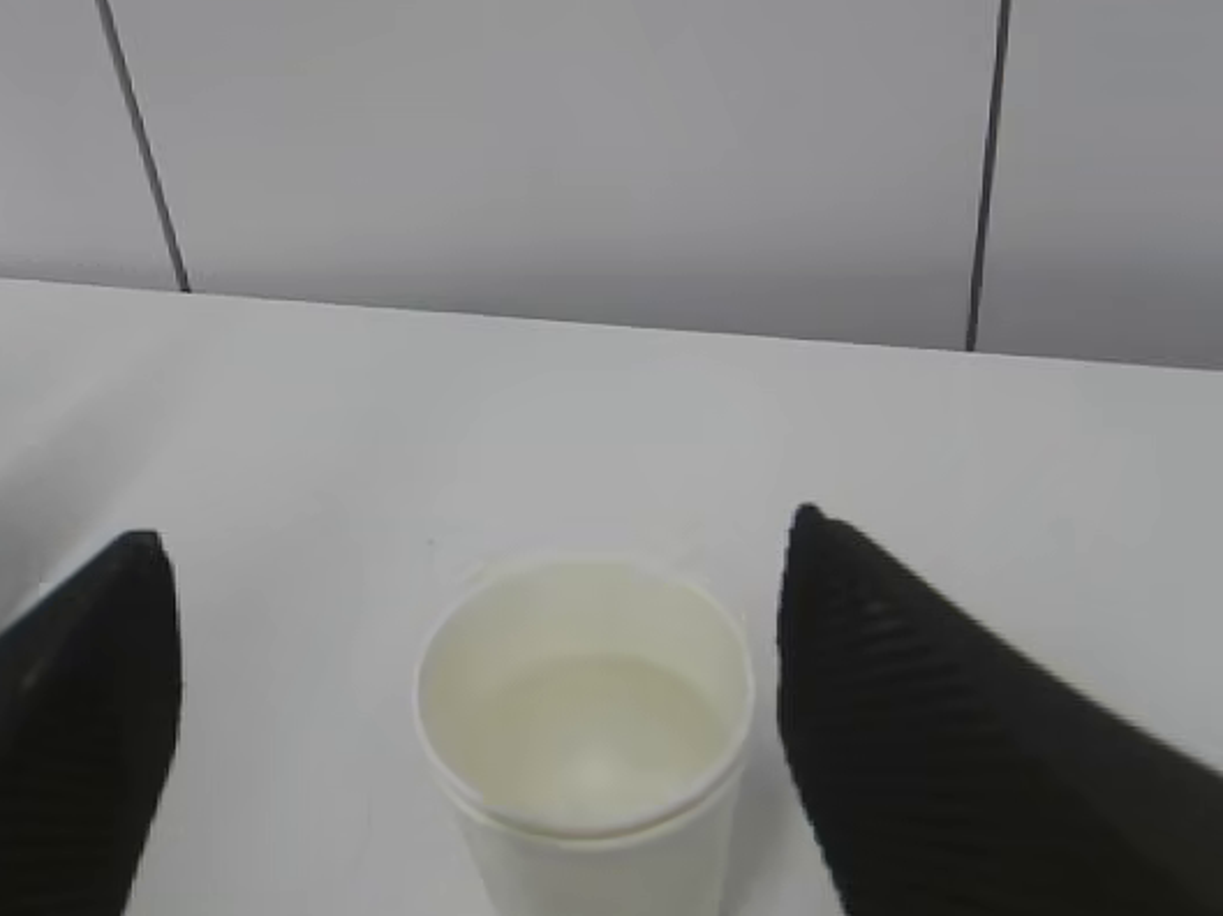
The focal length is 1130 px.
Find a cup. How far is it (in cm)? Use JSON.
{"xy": [583, 688], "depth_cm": 27.4}
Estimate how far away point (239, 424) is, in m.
0.51
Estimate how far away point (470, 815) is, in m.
0.23
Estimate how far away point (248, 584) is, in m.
0.41
